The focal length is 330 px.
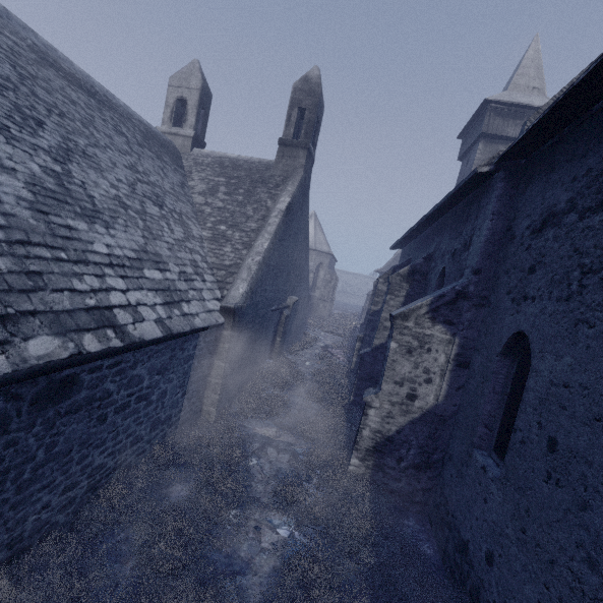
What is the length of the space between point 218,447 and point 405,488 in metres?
4.08

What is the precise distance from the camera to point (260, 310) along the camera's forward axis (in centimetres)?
1079

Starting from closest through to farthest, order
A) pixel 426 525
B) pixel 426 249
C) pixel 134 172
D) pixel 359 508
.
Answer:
1. pixel 359 508
2. pixel 426 525
3. pixel 134 172
4. pixel 426 249

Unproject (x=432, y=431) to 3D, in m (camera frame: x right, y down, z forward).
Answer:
(2.68, 2.68, 6.72)

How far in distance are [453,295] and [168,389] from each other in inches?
237

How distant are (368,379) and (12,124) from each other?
10.7 m

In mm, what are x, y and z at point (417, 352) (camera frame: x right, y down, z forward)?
(2382, 1055, 6775)

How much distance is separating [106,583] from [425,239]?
12.7 metres

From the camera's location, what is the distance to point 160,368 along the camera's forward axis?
19.5 ft

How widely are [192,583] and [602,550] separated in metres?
4.37

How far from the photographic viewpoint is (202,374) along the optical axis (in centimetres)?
795

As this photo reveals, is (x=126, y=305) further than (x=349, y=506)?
No

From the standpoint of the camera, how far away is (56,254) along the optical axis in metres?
4.41

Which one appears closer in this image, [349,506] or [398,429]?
[349,506]

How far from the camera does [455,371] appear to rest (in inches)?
260

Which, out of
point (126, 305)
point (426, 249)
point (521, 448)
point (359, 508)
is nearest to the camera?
point (521, 448)

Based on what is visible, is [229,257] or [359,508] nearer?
[359,508]

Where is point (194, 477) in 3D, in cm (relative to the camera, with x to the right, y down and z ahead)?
(-207, 339, 617)

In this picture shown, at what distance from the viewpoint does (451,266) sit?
809 centimetres

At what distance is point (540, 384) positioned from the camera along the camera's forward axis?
13.7 feet

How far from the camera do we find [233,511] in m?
5.46

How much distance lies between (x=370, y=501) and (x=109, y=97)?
14128 mm

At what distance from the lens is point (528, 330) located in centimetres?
476
